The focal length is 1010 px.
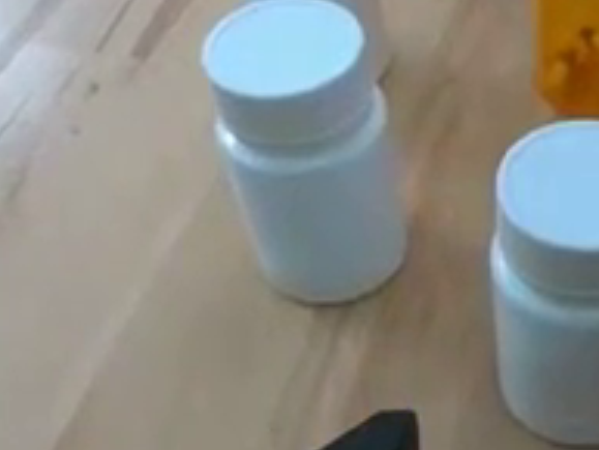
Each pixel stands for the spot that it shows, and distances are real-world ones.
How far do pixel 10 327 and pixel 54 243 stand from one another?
2.9 cm

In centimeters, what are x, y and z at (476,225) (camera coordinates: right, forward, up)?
(4.9, 27.8, 0.0)

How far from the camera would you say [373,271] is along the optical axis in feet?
0.865

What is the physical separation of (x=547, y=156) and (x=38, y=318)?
150mm

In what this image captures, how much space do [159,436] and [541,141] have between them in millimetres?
118

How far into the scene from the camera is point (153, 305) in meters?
0.281

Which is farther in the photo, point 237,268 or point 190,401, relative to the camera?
point 237,268

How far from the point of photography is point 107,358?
272 millimetres

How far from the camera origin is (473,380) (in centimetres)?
24.4

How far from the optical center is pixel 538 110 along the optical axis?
0.306 m

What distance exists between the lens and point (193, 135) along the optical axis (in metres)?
0.324

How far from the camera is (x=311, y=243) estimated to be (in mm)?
252

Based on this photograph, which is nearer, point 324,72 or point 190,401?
point 324,72

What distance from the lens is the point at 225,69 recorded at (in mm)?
228

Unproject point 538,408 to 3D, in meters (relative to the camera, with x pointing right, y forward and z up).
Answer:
(0.053, 0.220, -0.041)

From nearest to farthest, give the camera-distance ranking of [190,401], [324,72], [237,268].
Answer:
[324,72] < [190,401] < [237,268]

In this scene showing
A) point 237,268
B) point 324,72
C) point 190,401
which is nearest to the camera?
point 324,72

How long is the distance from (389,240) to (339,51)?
56 millimetres

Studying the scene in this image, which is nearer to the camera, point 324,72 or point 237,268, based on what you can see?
point 324,72

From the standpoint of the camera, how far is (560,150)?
0.195 metres

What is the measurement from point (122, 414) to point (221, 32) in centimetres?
9.5

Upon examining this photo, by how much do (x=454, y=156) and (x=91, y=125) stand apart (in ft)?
0.369

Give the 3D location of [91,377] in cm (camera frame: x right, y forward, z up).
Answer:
(-4.9, 26.9, -3.8)
